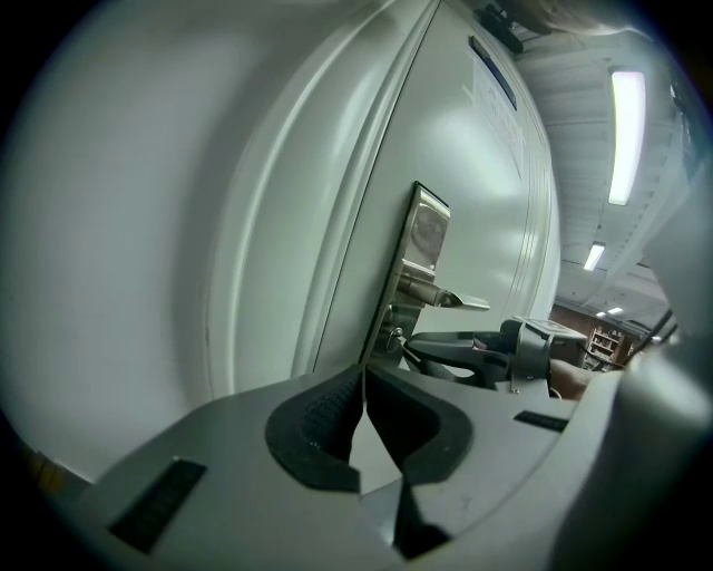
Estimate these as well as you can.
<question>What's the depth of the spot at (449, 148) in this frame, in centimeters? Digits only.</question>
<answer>19.9</answer>
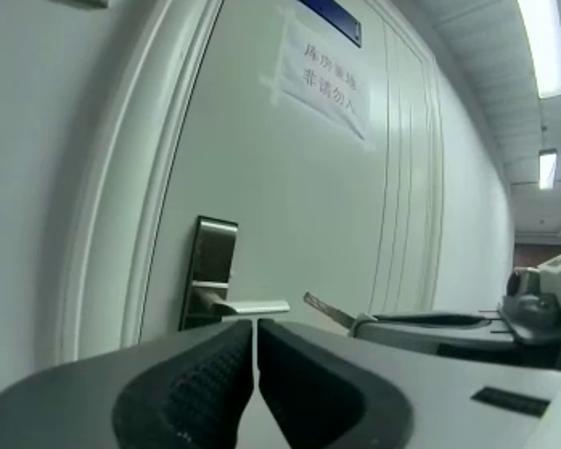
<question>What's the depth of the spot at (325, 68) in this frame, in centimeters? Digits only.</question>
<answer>52.6</answer>
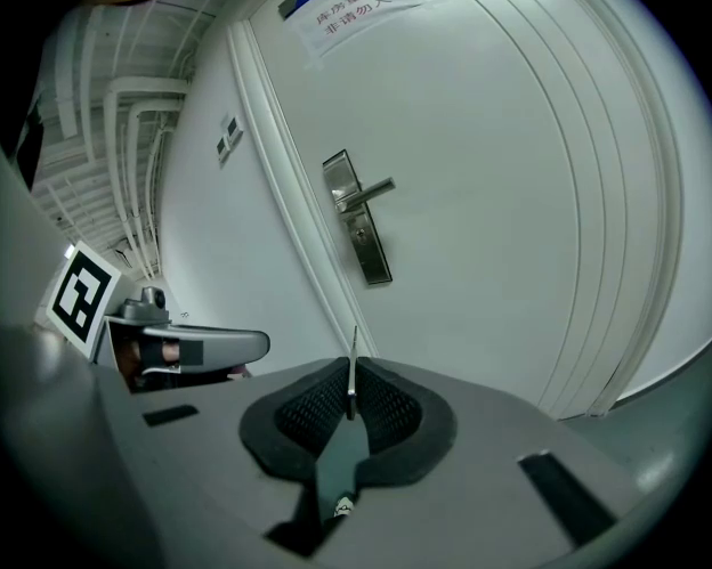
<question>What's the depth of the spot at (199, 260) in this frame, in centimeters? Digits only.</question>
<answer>106.7</answer>
